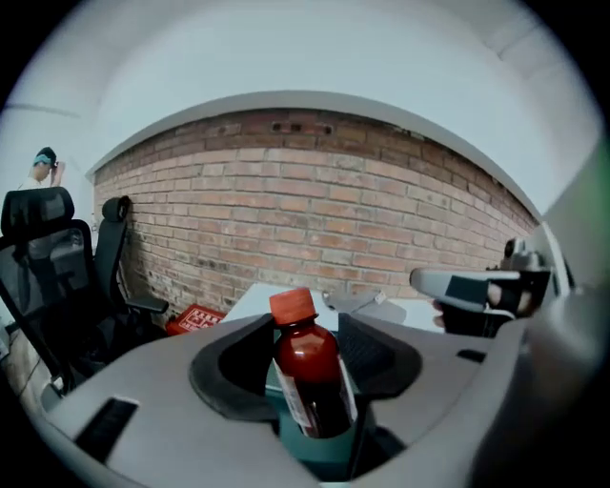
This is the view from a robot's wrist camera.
What's the length of the vector from the spot at pixel (233, 215) to the bottle @ (307, 376)? Reply in plain English. Answer: The real-world distance between the spot at pixel (233, 215) and the bottle @ (307, 376) is approximately 0.579 m.
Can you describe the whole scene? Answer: A fisheye view looks out over a gripper whose dark jaws are closed around a capped bottle. Behind it are a white table surface and a brick wall with white above it. Black mesh office chairs and a person stand out on the left, and another device is on the right.
Depth reading at the spot at pixel (277, 254)? Reply in plain English. Answer: From the look of it, the spot at pixel (277, 254) is 0.550 m from the camera.
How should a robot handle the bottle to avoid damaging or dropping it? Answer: Grip it firmly but gently around its body and keep it upright.
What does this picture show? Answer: A gripper holds a small bottle of dark reddish-brown liquid in a room with a brick wall.
From where this photo was taken, how far away is the spot at pixel (233, 215)? Reply in plain English. Answer: The estimated depth of the spot at pixel (233, 215) from the camera is 0.535 m.
Which is closest to the camera between the spot at pixel (276, 118) and the bottle @ (307, 376)? Reply in plain English. Answer: In the depth comparison of the spot at pixel (276, 118) and the bottle @ (307, 376), the closer one is the bottle @ (307, 376).
